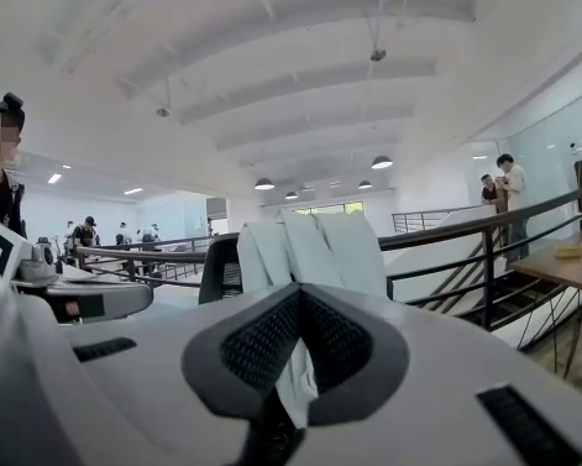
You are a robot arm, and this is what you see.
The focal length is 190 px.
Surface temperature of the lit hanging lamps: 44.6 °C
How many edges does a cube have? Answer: A cube has twelve edges.
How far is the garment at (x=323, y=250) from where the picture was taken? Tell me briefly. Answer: Roughly 23 centimeters from the viewpoint.
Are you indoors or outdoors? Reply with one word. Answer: Indoors
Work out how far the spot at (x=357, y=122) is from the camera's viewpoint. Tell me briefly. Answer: Around 407 centimeters.
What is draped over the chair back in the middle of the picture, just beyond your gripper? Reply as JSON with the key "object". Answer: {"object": "white cloth"}
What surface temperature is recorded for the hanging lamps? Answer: 44.6 °C
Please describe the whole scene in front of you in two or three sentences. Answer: A gripper with dark, textured jaws is in the foreground, with pale fabric hanging just beyond it. Behind that are dark railings in a bright, white room with a high ceiling and hanging lamps. Several people are standing in the background on the left and right.
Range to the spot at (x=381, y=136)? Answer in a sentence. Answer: It's roughly 464 centimeters from the lens.
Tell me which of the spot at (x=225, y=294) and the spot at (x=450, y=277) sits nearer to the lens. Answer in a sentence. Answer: The spot at (x=225, y=294) is nearer the lens.
